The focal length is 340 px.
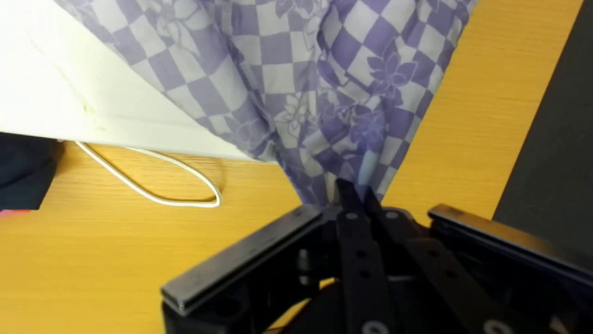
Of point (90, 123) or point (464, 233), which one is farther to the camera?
point (90, 123)

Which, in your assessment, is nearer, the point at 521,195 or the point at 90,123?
the point at 90,123

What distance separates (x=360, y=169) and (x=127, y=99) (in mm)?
158

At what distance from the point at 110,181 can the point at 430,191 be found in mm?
412

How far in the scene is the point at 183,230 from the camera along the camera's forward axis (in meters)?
0.46

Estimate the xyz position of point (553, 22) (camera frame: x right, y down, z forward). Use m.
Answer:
(0.284, -0.160, 0.376)

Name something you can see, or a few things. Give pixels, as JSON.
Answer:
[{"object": "cloth", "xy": [282, 69]}]

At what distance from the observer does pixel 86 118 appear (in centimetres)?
22.2

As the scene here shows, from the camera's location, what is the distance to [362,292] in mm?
80

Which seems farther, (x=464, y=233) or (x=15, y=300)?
(x=15, y=300)

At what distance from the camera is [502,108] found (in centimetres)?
41.6

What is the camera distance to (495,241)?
109 mm

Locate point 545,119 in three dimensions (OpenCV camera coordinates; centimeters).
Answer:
(30.9, -5.9, 42.1)

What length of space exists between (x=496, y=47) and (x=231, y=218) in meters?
0.38

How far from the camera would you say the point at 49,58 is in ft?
0.67

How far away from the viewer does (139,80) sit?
215 mm

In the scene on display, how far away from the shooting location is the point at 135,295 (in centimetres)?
50.3

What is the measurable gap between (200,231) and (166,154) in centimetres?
11.9
